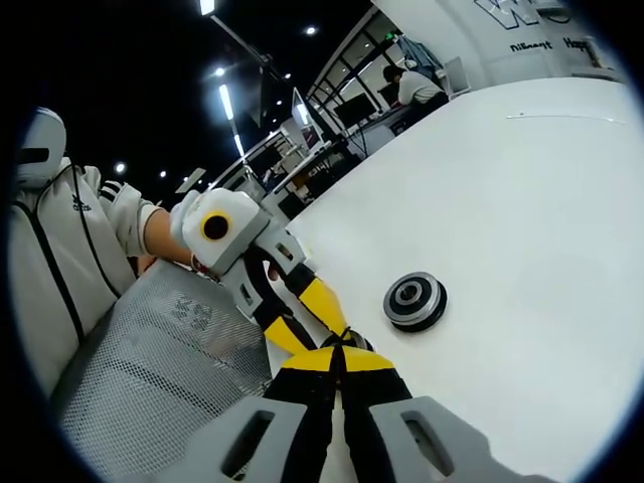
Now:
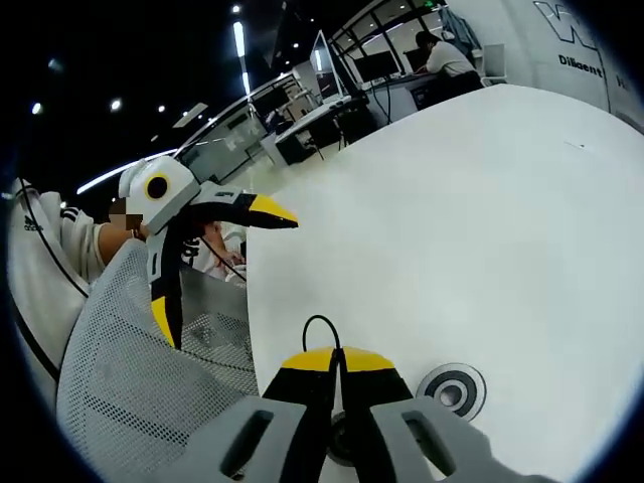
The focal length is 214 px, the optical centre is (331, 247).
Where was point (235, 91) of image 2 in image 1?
[230, 153]
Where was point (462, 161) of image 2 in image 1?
[418, 165]
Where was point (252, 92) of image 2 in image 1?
[246, 153]
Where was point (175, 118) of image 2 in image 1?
[177, 183]
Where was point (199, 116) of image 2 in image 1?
[199, 181]
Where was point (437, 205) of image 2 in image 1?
[398, 199]
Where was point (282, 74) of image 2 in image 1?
[271, 133]
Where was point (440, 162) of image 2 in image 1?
[402, 172]
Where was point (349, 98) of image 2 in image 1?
[329, 143]
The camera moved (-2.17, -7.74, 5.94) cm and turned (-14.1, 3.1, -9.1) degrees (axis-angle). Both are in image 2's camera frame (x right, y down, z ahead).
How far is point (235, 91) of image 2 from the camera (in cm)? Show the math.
Same point in image 1: (230, 153)
Lens distortion: too large to triangulate
Depth ≈ 364.6 cm
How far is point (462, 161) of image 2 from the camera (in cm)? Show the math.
Same point in image 1: (418, 165)
Lens distortion: too large to triangulate
Depth ≈ 25.0 cm
